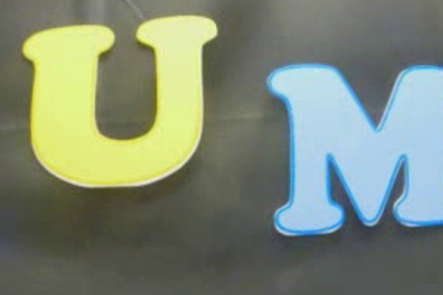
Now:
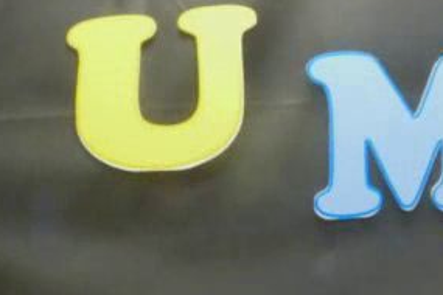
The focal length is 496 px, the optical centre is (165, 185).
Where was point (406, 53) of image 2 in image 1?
[369, 65]
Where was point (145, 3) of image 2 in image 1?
[104, 14]
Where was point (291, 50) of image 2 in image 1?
[252, 62]
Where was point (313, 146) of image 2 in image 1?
[274, 161]
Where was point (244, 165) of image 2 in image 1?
[204, 180]
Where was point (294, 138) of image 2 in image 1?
[255, 153]
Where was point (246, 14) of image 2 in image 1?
[207, 25]
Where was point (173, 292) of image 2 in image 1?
out of view
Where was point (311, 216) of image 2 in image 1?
[272, 232]
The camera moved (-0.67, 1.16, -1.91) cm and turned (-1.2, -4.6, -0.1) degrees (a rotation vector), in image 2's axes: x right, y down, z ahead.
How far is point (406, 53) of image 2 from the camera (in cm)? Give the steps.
Match in image 1: (369, 65)
Lens distortion: too large to triangulate
Depth: about 79.9 cm
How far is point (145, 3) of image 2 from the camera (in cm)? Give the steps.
Match in image 1: (104, 14)
Lens distortion: too large to triangulate
Depth: about 89.2 cm
